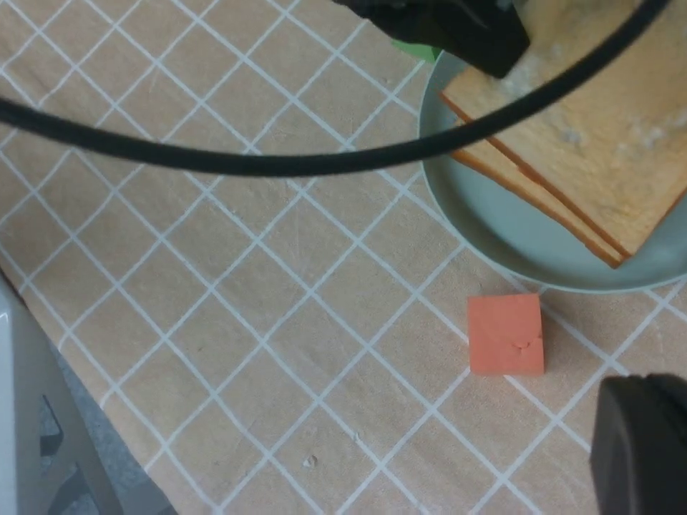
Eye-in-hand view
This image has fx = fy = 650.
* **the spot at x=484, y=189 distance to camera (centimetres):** 36
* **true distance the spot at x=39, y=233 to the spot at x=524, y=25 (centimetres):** 32
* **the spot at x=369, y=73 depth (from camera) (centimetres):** 40
